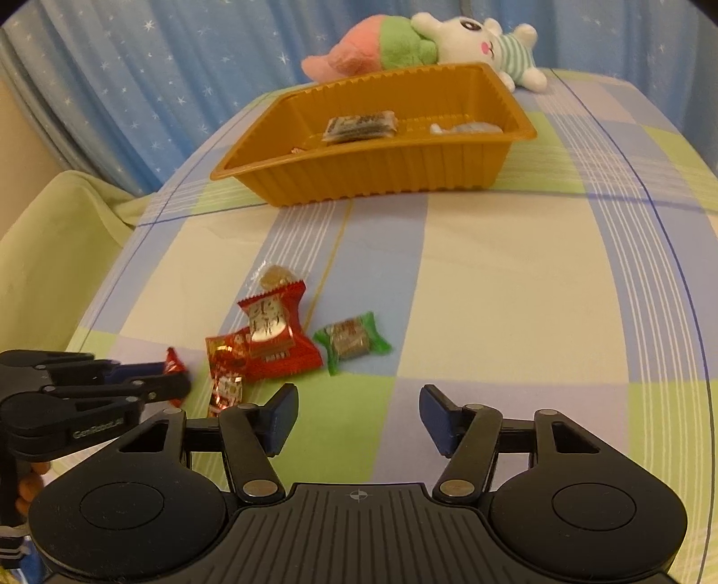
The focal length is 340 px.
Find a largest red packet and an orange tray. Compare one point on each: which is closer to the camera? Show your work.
Largest red packet: pixel (280, 349), depth ≈ 20.5 cm
Orange tray: pixel (415, 161), depth ≈ 24.3 cm
Compare the depths: 20.5 < 24.3
Answer: largest red packet
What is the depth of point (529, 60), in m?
0.341
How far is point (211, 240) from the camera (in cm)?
33.2
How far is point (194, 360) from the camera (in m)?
0.246
